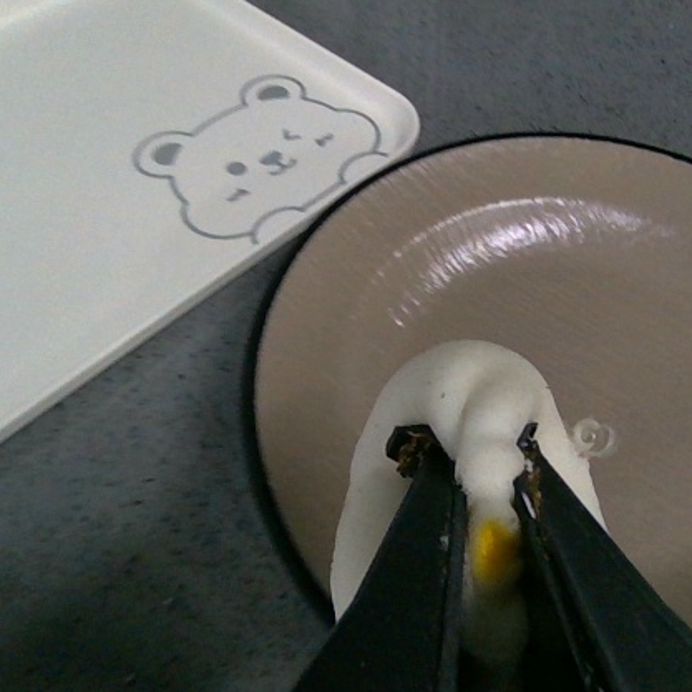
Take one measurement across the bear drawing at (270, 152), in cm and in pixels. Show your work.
True size ≈ 10.1 cm
Endpoints: (181, 202), (347, 111)
Apparent size = √((347 - 181)² + (202 - 111)²) = 189 px
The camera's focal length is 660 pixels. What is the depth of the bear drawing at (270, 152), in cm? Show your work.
Distance from the camera = focal length · true size / apparent size = 660 · 10.1 / 189 = 35.3 cm
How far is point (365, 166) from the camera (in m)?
0.33
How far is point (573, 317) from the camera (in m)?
0.26
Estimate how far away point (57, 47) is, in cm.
39.8
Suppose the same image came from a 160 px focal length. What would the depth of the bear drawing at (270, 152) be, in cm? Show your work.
Distance from the camera = focal length · true size / apparent size = 160 · 10.1 / 189 = 8.6 cm
